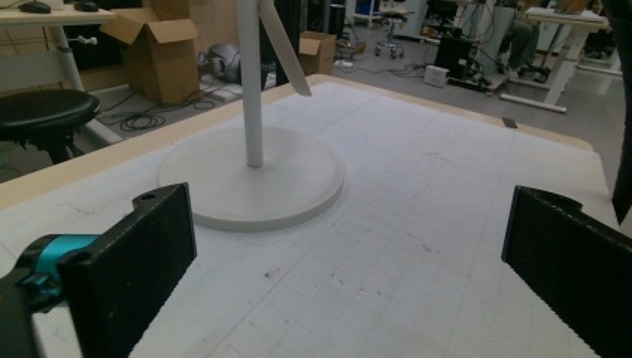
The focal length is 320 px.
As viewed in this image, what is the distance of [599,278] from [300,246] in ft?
0.790

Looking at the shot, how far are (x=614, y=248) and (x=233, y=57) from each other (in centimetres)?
265.4

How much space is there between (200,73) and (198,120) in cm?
228.0

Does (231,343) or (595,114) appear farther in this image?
(595,114)

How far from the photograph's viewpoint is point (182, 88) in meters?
2.178

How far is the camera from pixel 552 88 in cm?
268.6

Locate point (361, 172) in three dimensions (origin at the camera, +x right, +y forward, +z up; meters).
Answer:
(0.057, 0.407, 0.009)

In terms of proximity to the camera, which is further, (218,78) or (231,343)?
(218,78)

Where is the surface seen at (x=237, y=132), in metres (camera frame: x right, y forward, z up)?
(-0.110, 0.452, 0.066)

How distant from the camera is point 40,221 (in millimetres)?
291

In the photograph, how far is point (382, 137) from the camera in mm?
501

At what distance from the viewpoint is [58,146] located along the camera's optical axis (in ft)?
3.332

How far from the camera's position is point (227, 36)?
272.5 centimetres

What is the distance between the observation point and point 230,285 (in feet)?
0.818

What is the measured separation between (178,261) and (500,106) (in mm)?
3094

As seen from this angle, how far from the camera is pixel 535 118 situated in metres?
2.491

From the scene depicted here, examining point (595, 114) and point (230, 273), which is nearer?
point (230, 273)

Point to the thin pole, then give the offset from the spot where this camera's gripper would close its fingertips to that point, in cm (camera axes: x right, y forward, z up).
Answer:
(251, 82), offset (-7.5, 21.0, 10.4)
